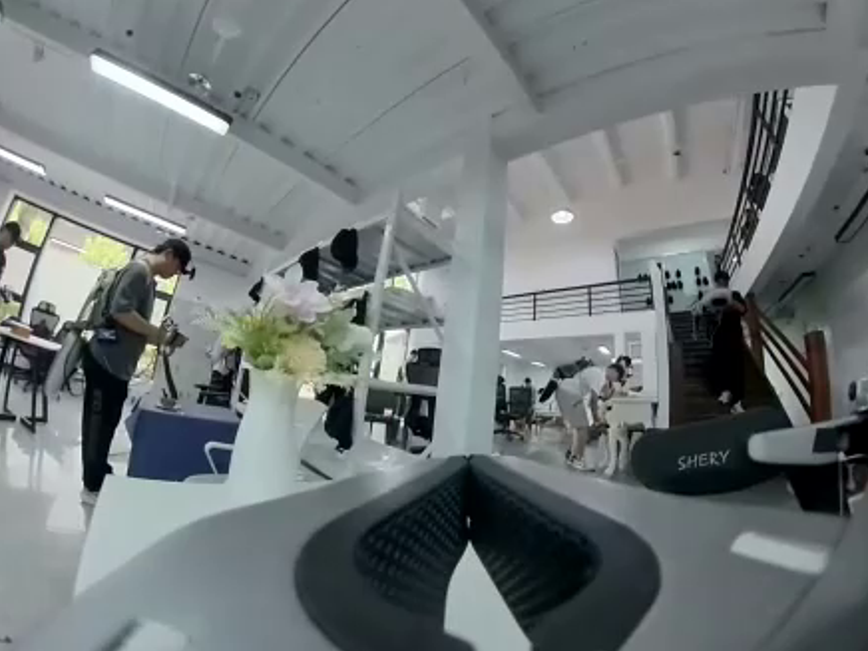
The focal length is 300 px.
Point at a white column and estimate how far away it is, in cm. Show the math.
Location: (472, 285)
Endpoints: (446, 299), (499, 305)
Size in the image = sqrt((499 - 446)^2 + (305 - 299)^2) = 53 px
Real size ≈ 29.8 cm
Distance = focal length * real size / size in the image = 300 * 29.8 / 53 = 168.7 cm
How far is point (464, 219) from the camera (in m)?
1.78
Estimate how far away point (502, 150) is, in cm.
200.0
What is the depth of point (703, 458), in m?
0.21
